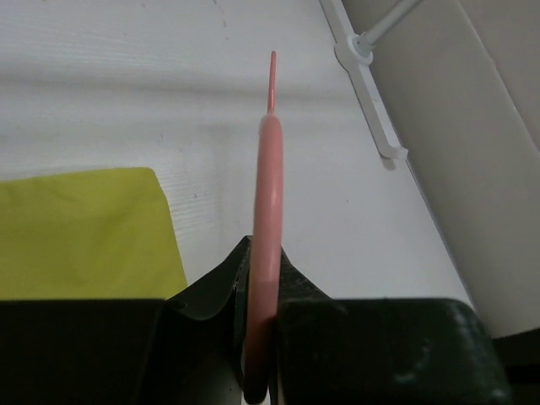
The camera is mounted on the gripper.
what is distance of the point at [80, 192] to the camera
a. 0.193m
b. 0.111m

a. 0.193m

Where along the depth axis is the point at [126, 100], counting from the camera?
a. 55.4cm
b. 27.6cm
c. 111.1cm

b. 27.6cm

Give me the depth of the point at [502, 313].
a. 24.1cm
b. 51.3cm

b. 51.3cm

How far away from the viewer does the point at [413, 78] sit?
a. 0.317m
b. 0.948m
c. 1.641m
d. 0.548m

d. 0.548m

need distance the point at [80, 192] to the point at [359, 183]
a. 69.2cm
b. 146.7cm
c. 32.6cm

c. 32.6cm

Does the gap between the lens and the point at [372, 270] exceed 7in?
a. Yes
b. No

a. Yes

